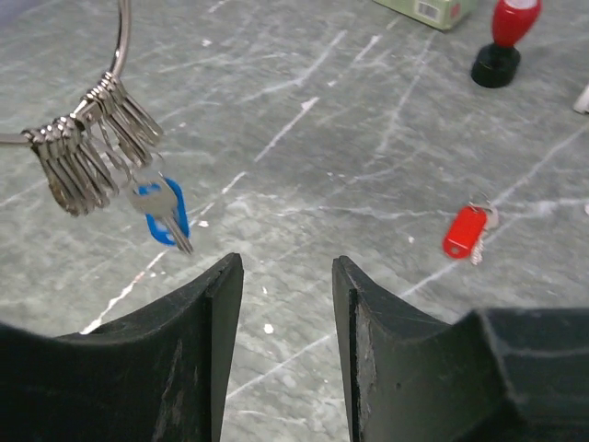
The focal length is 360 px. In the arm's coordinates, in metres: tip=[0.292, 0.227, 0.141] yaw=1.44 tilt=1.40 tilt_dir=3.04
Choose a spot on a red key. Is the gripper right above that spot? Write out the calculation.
Red key: pixel (467, 227)
Where the gripper would land: (324, 331)
Error right in the image ≈ 0.114 m
Error up in the image ≈ 0.074 m
Image right, in the arm's axes = (cos(yaw), sin(yaw)) = (cos(1.44), sin(1.44)) = (0.130, 0.991)
Image up, in the arm's axes = (-sin(yaw), cos(yaw)) = (-0.991, 0.130)
Move = error right × image right + error up × image up = 0.114 × (0.130, 0.991) + 0.074 × (-0.991, 0.130) = (-0.059, 0.123) m
Target = tip + move = (0.292, 0.227) + (-0.059, 0.123) = (0.233, 0.350) m
Length of the move = √((-0.059)² + 0.123²) = 0.136 m
Lined up (within 0.02 m)? 0.136 ≥ 0.02, so no
